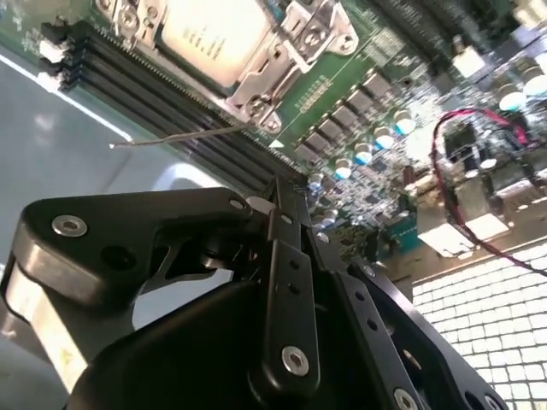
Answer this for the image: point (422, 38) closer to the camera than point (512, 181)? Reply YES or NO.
YES
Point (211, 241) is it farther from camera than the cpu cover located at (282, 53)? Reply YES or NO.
NO
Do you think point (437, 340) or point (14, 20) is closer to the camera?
Point (437, 340)
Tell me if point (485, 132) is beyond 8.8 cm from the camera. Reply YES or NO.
YES
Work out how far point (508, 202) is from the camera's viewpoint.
16.1 cm
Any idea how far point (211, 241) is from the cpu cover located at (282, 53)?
8.9 cm
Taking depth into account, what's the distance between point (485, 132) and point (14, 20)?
23.6 cm
